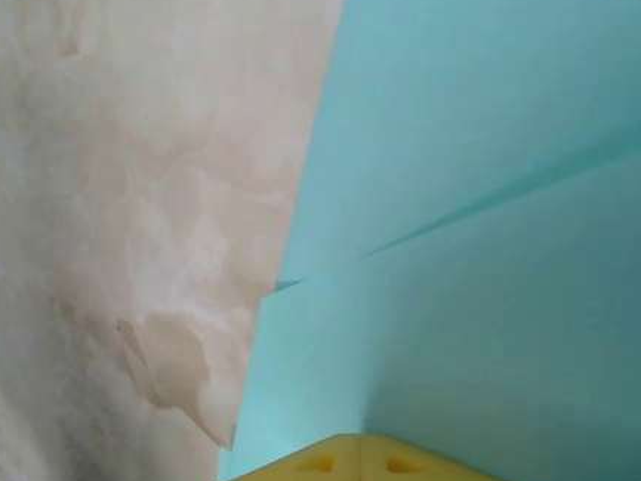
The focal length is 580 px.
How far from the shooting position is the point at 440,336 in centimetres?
7.9

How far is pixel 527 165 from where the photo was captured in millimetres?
65

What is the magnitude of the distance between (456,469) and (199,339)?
2.56 inches

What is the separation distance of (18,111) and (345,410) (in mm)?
131

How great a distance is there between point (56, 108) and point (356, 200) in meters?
0.099

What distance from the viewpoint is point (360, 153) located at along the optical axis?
3.24 inches

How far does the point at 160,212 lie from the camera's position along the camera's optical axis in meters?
0.124

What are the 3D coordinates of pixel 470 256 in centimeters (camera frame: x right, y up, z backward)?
(1.9, -0.2, -7.3)

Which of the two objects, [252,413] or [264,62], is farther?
[252,413]

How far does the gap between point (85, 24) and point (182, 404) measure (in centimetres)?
8.7

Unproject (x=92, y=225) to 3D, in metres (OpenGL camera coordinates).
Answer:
(-0.056, 0.004, -0.149)

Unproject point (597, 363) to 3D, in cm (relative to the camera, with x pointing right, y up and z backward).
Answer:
(3.1, -1.4, -6.4)

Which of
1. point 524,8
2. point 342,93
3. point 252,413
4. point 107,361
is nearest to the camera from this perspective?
point 524,8

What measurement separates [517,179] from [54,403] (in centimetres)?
18.3

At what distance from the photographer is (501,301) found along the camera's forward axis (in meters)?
0.071

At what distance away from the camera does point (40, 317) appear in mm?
190

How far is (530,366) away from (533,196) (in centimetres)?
2.1

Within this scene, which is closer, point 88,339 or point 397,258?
point 397,258

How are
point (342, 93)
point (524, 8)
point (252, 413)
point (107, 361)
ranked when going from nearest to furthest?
point (524, 8), point (342, 93), point (252, 413), point (107, 361)

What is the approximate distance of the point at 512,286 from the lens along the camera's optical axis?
6.9cm

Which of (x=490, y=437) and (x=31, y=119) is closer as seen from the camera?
(x=490, y=437)

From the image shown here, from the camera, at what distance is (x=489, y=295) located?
0.072 meters

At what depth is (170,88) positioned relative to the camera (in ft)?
0.367
